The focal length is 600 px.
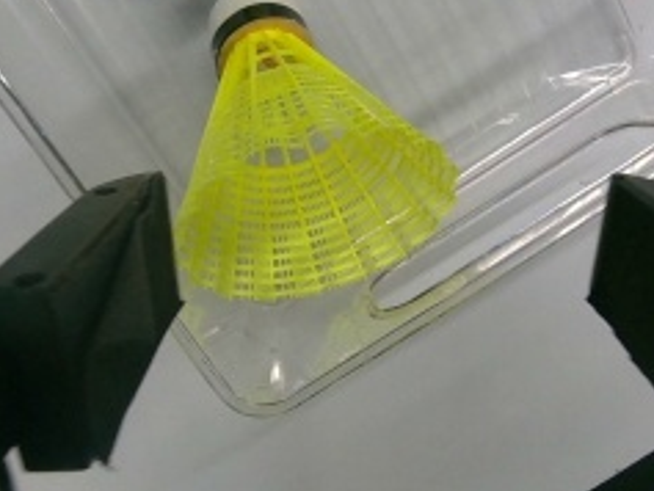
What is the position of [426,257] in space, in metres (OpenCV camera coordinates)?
(0.034, 0.004, 0.202)

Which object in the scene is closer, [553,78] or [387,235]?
[387,235]

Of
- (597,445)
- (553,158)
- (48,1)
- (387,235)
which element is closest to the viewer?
(387,235)

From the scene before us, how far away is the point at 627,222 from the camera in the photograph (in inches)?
3.74

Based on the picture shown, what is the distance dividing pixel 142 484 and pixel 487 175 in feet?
0.52

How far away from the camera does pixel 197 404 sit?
20.6 cm

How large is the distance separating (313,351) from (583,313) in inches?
3.89

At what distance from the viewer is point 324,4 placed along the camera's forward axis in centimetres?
18.2

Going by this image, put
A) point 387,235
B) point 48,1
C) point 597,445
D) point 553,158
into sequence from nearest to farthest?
1. point 387,235
2. point 48,1
3. point 553,158
4. point 597,445

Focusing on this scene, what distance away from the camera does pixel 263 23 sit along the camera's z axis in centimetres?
15.1

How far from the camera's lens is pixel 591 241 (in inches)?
8.15

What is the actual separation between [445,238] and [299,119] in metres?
0.08

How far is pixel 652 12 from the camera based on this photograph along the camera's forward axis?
19.1 centimetres

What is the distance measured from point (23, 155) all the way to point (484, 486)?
0.20 m

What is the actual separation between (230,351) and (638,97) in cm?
16.3

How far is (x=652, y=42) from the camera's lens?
0.19 m

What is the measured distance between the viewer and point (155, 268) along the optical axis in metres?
0.10

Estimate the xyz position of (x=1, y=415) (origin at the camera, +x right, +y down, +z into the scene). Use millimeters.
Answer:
(-39, 20, 74)

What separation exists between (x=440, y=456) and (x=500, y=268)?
74mm

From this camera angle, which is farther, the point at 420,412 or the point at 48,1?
the point at 420,412

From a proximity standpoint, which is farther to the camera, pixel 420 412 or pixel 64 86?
pixel 420 412

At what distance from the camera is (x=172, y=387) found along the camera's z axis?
8.04 inches

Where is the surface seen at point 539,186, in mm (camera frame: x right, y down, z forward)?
(73, -20, 201)
